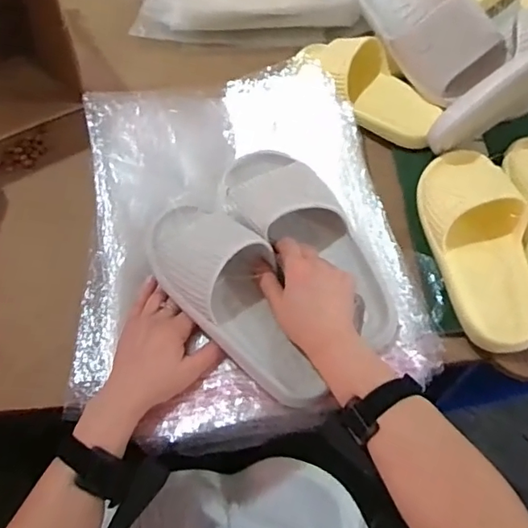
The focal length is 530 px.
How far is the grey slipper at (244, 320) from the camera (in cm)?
55.3
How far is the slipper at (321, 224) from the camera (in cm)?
59.9
